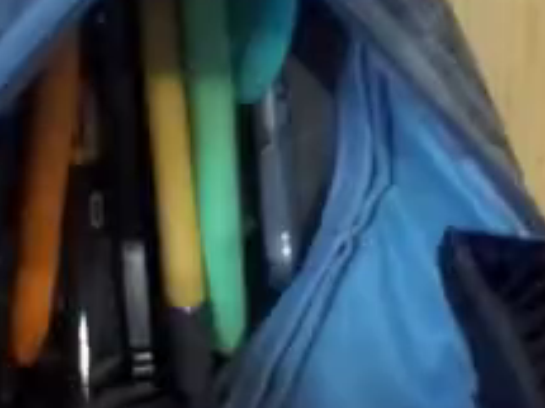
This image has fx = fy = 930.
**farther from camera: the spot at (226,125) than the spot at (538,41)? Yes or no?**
No.

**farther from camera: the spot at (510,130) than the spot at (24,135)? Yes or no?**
Yes.

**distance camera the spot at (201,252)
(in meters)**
0.228 m.

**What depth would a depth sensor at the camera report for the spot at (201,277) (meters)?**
0.228 m.

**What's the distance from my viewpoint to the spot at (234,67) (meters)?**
0.221 m.

